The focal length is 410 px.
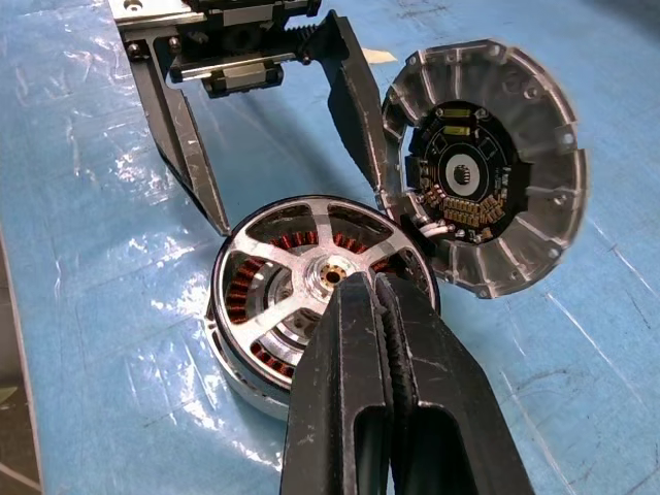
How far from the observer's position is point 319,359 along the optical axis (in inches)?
2.72

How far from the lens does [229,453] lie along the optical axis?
6.19 inches

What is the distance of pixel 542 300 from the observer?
8.43 inches

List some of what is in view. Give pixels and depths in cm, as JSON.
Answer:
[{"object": "round grey lid", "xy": [485, 170], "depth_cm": 13.9}]

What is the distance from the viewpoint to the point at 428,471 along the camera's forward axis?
62 millimetres

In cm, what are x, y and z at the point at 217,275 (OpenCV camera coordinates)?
(-4.1, 1.0, 15.5)

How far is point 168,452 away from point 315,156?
179 mm

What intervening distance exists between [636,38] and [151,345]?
0.517 meters

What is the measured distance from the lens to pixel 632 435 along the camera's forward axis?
0.179 metres

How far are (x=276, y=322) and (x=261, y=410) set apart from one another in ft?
0.144

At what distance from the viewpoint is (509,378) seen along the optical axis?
0.613 ft

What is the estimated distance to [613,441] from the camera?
17.6 centimetres

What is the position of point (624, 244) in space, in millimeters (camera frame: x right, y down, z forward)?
(181, -3, 244)

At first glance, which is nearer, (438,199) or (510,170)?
(510,170)

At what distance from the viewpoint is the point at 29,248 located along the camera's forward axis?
20.4 centimetres

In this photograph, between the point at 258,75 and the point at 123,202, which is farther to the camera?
the point at 123,202

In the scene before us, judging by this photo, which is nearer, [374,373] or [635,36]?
[374,373]
